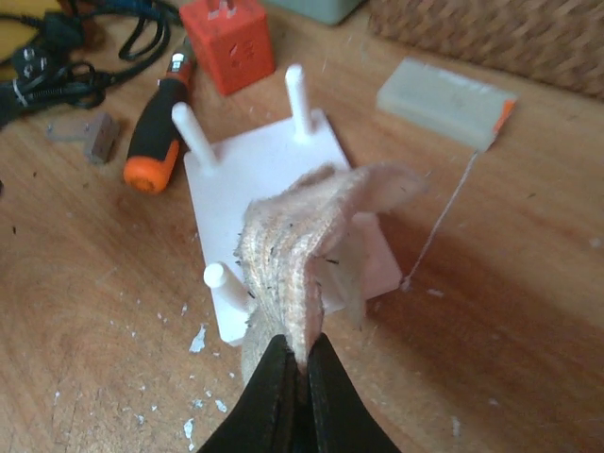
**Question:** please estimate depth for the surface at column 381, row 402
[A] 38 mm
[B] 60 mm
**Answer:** B

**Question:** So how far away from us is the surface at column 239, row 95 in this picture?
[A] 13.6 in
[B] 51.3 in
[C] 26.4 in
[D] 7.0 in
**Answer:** A

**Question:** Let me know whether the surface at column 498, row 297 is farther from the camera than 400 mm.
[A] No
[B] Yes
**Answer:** A

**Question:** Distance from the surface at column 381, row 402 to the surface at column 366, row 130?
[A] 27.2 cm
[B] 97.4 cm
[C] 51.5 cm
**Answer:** A

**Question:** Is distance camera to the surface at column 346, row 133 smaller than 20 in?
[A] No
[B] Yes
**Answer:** B

